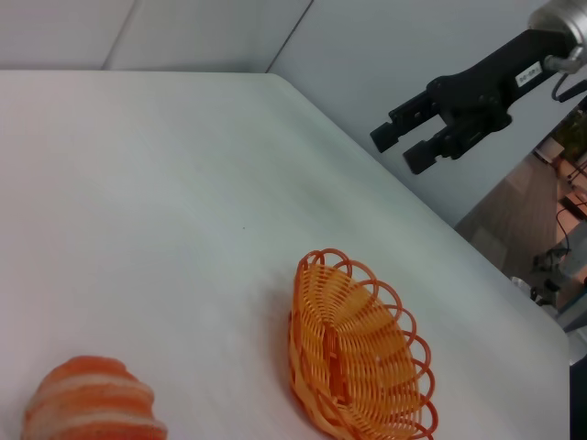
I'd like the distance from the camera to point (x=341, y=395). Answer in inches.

About 15.8 inches

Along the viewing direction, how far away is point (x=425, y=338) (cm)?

About 54.7 centimeters

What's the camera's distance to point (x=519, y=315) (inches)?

About 29.0 inches

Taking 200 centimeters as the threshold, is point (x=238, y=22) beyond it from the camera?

No

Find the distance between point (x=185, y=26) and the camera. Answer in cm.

About 63.2 centimeters

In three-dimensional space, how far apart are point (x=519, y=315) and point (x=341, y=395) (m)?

About 0.427 meters

